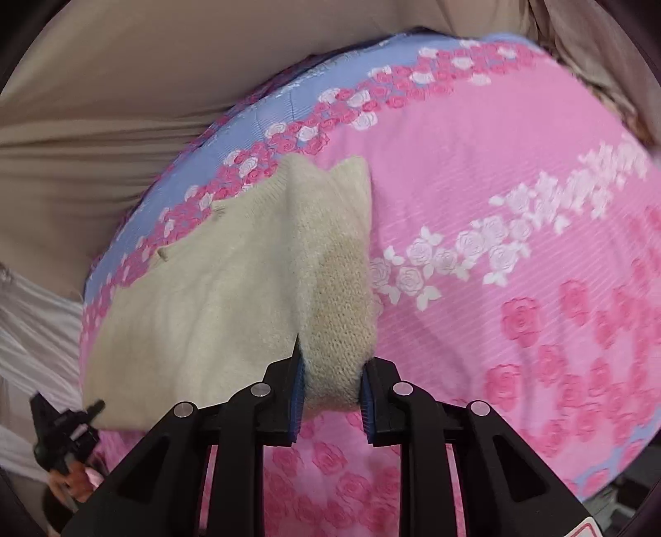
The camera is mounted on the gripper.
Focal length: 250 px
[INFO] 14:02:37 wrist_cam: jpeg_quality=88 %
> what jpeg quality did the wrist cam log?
88 %
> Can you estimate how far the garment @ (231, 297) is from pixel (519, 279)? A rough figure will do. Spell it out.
twenty-six centimetres
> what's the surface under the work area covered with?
pink and blue cloth with a rose print
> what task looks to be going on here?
Two grippers seem to be folding or handling a cream knit garment.
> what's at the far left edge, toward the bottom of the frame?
a second black gripper, held by a hand
